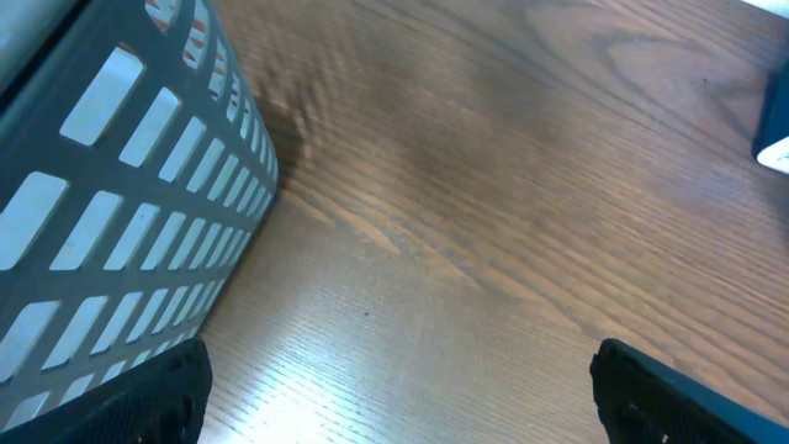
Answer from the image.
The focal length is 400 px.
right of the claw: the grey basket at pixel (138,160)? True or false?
false

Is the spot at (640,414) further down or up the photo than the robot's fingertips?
down

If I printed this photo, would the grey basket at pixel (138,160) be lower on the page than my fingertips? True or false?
false

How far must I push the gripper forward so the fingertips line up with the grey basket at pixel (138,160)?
5 cm

